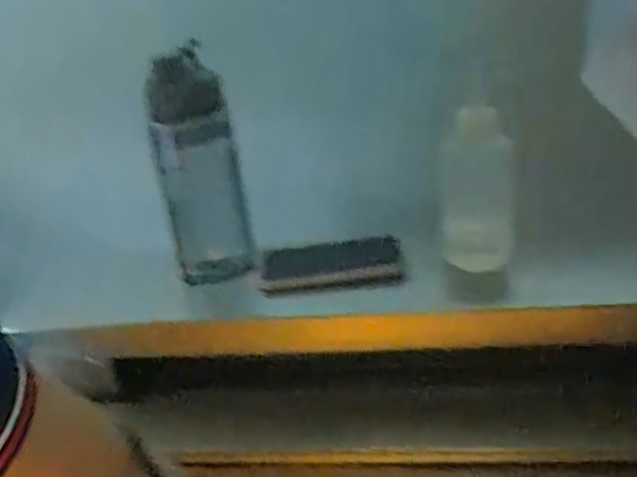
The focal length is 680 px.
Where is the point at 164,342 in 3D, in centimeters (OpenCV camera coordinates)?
(-16.9, 11.5, 74.5)

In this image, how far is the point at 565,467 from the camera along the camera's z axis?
634 millimetres

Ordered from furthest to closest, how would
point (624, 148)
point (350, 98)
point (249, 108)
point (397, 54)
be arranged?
1. point (249, 108)
2. point (350, 98)
3. point (624, 148)
4. point (397, 54)

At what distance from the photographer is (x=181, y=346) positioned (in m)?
0.742

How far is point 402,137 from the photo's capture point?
734 mm

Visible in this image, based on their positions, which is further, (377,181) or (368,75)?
(377,181)

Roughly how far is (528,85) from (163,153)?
0.396 meters

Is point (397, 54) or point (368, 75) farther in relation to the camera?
point (368, 75)

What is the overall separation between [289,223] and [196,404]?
0.400 metres

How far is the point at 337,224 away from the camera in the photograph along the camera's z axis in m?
1.006

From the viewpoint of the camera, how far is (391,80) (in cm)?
62.6

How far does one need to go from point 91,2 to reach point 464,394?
0.588 m

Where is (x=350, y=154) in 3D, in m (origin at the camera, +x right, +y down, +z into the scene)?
(0.040, -0.104, 0.840)

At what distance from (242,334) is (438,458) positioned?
0.235 m

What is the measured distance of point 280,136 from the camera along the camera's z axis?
0.873 meters

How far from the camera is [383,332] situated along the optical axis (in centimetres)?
69.4

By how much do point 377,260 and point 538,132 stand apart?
0.227 metres

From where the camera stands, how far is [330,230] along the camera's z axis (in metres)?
1.027

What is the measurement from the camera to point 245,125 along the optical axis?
922mm

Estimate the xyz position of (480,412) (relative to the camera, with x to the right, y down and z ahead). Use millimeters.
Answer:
(167, 180, 699)

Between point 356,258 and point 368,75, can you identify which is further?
point 356,258

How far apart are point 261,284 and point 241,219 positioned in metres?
0.077

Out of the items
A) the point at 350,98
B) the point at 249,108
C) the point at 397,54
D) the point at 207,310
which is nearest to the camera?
the point at 397,54
